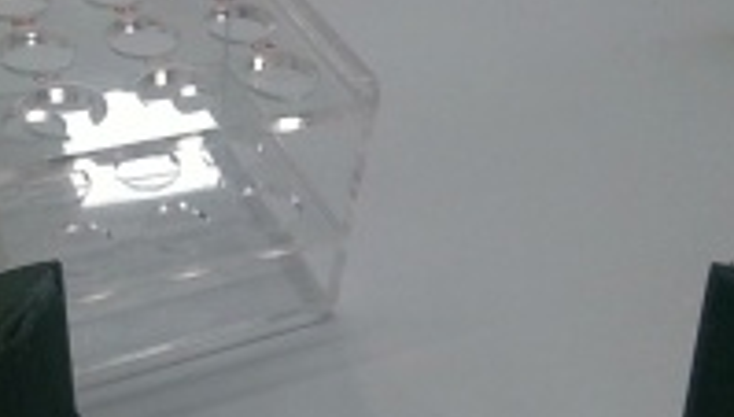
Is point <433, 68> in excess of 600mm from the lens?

no

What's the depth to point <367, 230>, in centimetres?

approx. 25.5cm

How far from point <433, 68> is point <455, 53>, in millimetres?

approx. 18mm

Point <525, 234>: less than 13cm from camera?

no

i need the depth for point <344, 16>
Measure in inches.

approx. 14.1in

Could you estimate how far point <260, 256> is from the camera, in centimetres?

approx. 20.1cm

